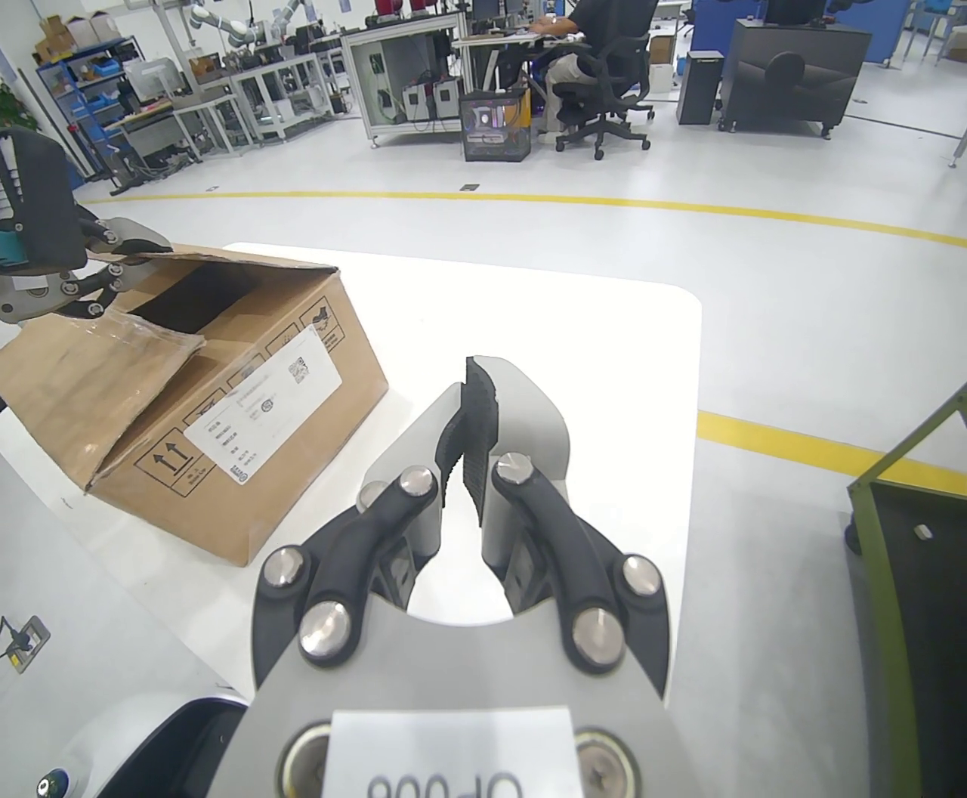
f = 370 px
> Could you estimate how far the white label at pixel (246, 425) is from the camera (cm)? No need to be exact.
approx. 29cm
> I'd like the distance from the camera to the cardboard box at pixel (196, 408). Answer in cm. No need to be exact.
approx. 26cm
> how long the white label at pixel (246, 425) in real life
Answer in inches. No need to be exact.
approx. 5in
